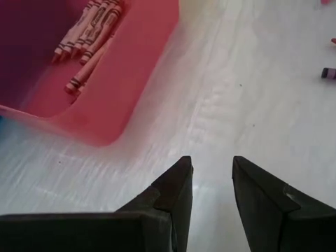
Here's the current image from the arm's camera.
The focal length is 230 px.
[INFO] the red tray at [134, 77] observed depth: 18.5 cm
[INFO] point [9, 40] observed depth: 20.9 cm
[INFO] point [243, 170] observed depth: 8.6 cm
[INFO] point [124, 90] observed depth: 17.6 cm
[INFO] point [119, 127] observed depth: 18.8 cm
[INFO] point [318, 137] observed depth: 15.7 cm
